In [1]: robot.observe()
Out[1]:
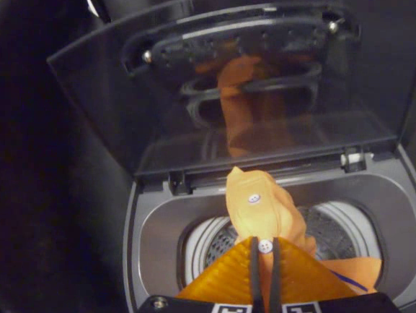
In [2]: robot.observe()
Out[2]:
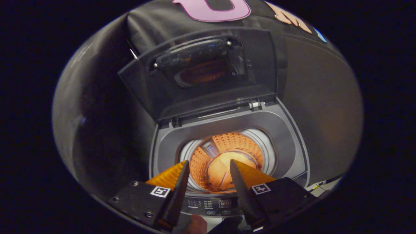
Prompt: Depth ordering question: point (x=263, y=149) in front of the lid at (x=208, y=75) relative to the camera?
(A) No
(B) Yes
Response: (A)

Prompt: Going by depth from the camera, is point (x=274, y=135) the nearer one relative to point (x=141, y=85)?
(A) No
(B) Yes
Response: (A)

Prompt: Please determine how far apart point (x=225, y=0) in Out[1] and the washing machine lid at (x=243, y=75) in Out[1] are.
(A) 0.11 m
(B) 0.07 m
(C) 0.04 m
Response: (B)

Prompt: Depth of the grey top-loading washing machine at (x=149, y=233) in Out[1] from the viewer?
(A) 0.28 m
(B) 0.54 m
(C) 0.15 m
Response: (A)

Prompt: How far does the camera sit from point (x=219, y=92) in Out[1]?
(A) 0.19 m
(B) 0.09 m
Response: (A)

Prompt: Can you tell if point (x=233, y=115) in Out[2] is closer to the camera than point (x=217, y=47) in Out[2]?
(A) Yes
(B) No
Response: (B)

